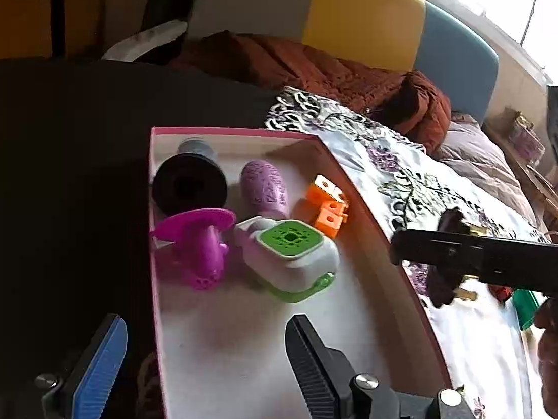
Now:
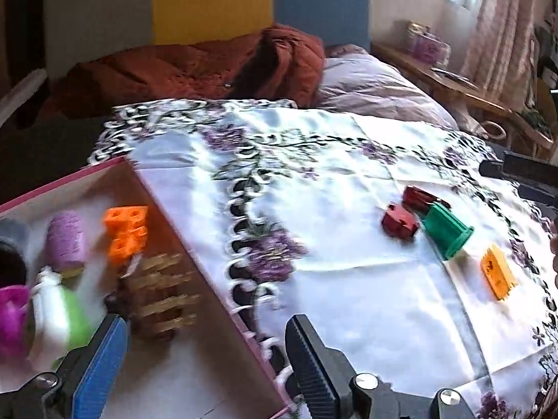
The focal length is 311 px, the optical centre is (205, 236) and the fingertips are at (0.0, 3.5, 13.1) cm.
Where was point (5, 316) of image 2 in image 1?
[209, 241]
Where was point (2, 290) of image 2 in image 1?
[214, 211]
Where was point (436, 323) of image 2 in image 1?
[511, 374]
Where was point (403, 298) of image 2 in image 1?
[495, 345]
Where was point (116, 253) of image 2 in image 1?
[325, 224]
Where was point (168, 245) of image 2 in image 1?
[360, 235]
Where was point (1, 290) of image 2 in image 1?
[212, 211]
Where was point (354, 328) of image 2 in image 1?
[464, 354]
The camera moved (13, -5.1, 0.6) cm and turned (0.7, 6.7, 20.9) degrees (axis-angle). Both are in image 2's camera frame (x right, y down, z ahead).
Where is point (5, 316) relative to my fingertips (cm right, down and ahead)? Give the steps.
Match in image 1: (209, 241)
Lens distortion: too large to triangulate
Depth by eye ≈ 19.1 cm
Right of the camera ≈ -14.8 cm
Down from the camera ≈ 6.0 cm
Offset = (right, down, depth) - fingertips = (-14.8, 6.0, 19.1) - (0.0, 3.5, 13.1) = (-14.8, 2.5, 6.0) cm
If I closed now, would that point be between the fingertips? no
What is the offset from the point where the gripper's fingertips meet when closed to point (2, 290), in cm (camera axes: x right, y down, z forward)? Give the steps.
Match in image 1: (214, 211)
Lens distortion: too large to triangulate
Depth by eye ≈ 19.0 cm
Right of the camera ≈ -14.8 cm
Down from the camera ≈ 4.0 cm
Offset = (right, down, depth) - fingertips = (-14.8, 4.0, 19.0) - (0.0, 3.5, 13.1) = (-14.8, 0.5, 5.9) cm
If I closed now, would that point be between the fingertips? no
